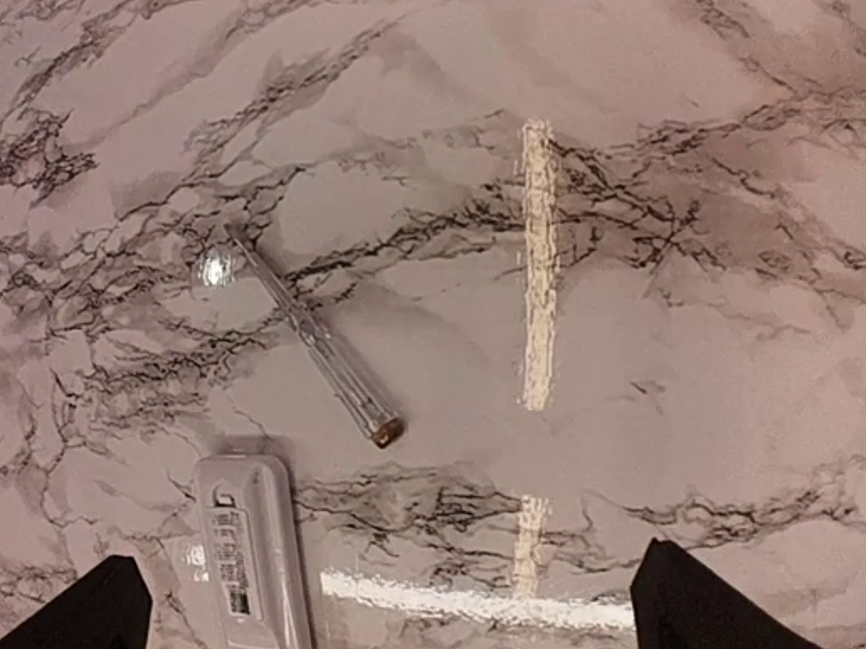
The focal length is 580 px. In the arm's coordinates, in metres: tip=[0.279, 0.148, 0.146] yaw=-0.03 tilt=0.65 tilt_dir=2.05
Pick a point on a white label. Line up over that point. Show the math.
White label: at (234, 567)
Going straight down, the gripper lands at: (509, 455)
Offset right in the image ≈ -0.119 m
Offset up in the image ≈ -0.057 m
Image right, in the arm's axes = (cos(yaw), sin(yaw)) = (cos(-0.03), sin(-0.03)) = (1.000, -0.030)
Image up, in the arm's axes = (-sin(yaw), cos(yaw)) = (0.030, 1.000)
Move = offset right × image right + offset up × image up = -0.119 × (1.000, -0.030) + (-0.057) × (0.030, 1.000) = (-0.121, -0.053) m
Goal = tip + move = (0.279, 0.148) + (-0.121, -0.053) = (0.158, 0.095) m
Length of the move = √((-0.121)² + (-0.053)²) = 0.132 m
Lined up already (within 0.02 m)? 0.132 ≥ 0.02, so no
